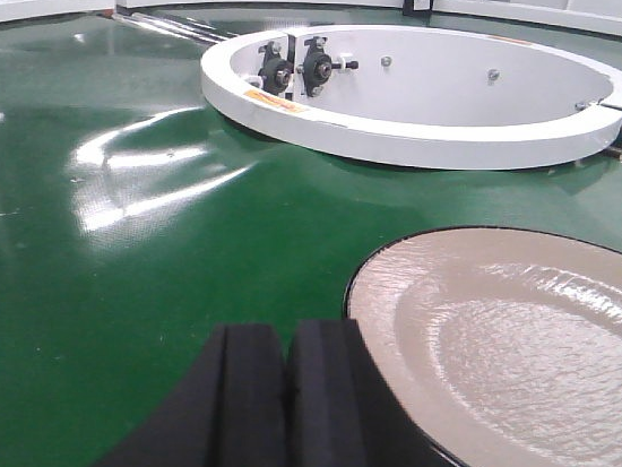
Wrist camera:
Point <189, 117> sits 26 in from the camera.
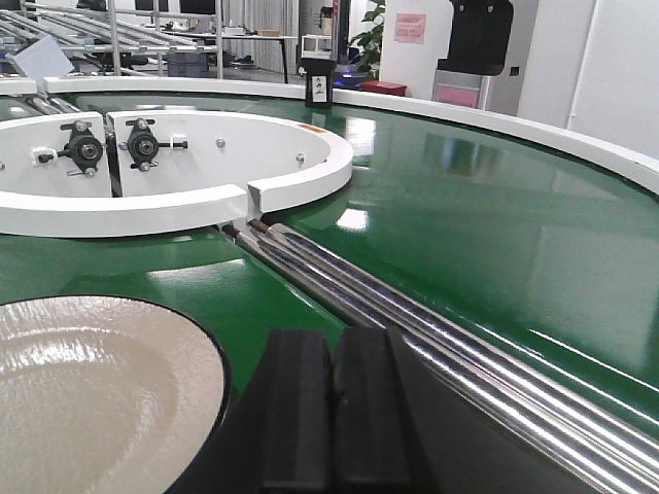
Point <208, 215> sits 23 in from the camera.
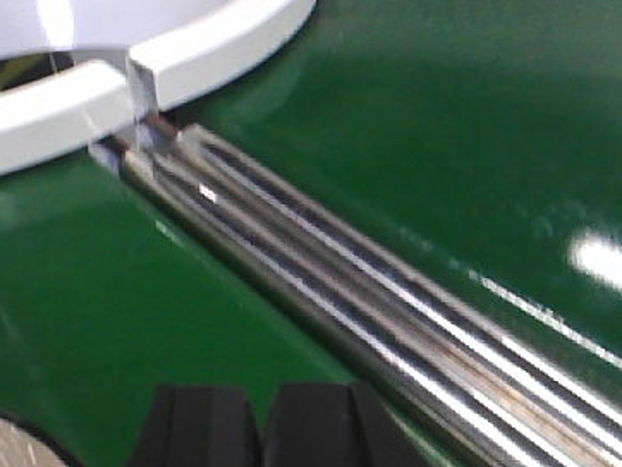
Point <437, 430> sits 16 in from the camera.
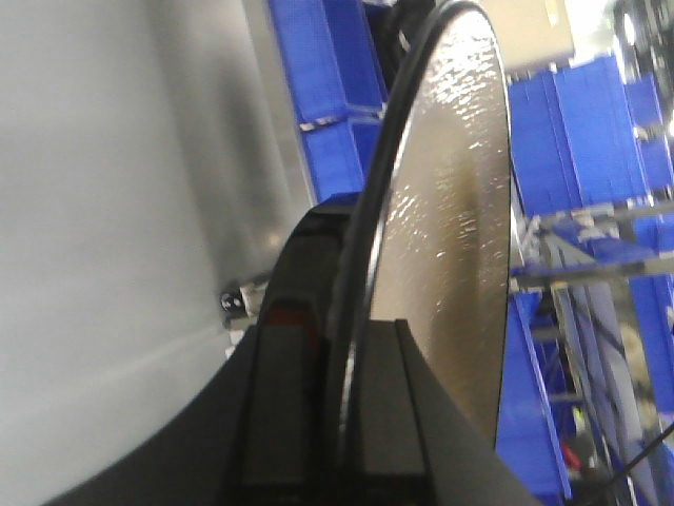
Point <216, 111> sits 69 in from the camera.
